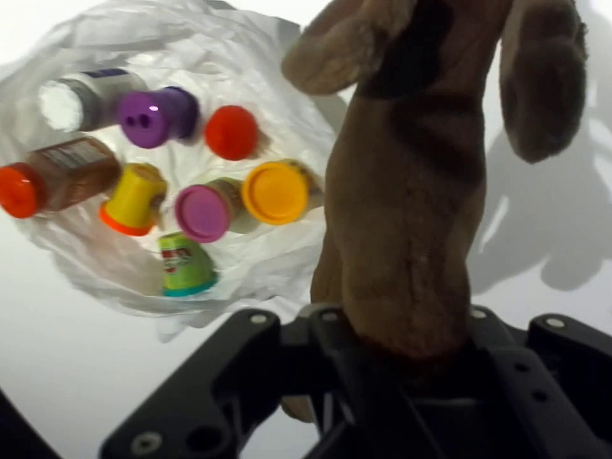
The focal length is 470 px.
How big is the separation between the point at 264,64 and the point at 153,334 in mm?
360

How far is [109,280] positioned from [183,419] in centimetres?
39.3

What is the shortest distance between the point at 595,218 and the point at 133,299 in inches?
15.89

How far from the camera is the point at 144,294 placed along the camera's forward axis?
1.478 feet

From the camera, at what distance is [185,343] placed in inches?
21.25

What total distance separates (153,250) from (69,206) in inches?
3.48

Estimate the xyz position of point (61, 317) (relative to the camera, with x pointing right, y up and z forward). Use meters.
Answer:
(-0.310, -0.112, 0.589)

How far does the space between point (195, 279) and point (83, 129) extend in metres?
0.164

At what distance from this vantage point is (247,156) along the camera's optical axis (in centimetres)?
39.8

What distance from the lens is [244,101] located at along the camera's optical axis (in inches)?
15.14

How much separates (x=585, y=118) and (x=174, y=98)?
31.0 cm

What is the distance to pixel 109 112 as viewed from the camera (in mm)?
381

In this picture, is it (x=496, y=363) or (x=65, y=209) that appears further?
(x=65, y=209)

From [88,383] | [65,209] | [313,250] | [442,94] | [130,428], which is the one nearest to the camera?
[130,428]

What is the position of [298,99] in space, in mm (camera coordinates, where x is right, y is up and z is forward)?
(-6, 93, 334)

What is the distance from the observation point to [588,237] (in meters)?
0.366

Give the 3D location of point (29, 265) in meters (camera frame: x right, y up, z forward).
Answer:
(-0.338, -0.044, 0.568)

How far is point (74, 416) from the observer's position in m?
0.665

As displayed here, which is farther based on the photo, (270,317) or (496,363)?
(270,317)

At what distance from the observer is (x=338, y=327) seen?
12.1 cm

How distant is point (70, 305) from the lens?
1.887 feet

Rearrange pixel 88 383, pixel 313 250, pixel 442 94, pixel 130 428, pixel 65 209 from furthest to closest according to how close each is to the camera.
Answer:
pixel 88 383, pixel 65 209, pixel 313 250, pixel 442 94, pixel 130 428

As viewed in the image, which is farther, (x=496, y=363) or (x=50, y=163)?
(x=50, y=163)
